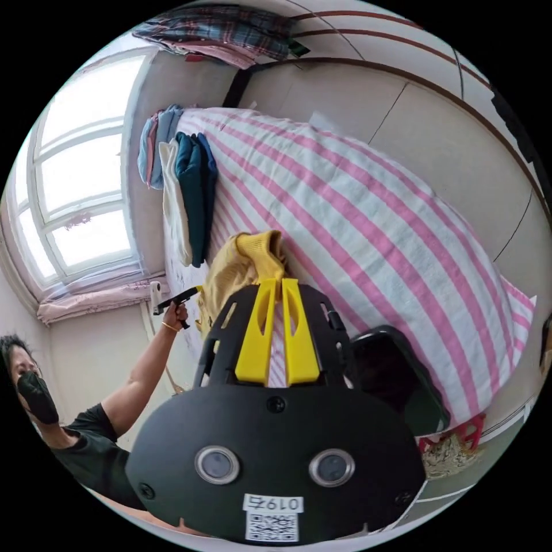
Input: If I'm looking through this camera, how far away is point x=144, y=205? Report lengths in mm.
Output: 1484 millimetres.
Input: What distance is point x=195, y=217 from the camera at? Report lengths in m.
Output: 0.402 metres.
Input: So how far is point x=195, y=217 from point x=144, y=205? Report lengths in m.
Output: 1.961 metres.
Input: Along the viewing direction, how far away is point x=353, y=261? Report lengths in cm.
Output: 17.4 centimetres.
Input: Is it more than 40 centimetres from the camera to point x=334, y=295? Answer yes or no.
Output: No.
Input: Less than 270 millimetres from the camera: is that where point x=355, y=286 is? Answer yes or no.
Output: Yes.
